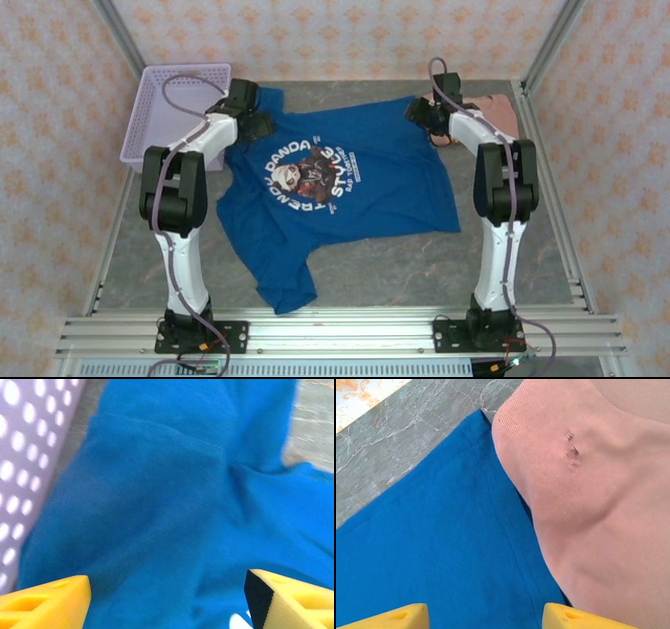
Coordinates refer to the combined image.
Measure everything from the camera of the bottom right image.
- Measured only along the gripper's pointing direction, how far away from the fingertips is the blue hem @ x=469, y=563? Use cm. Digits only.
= 6.5
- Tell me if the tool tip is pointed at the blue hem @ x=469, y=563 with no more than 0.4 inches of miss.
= no
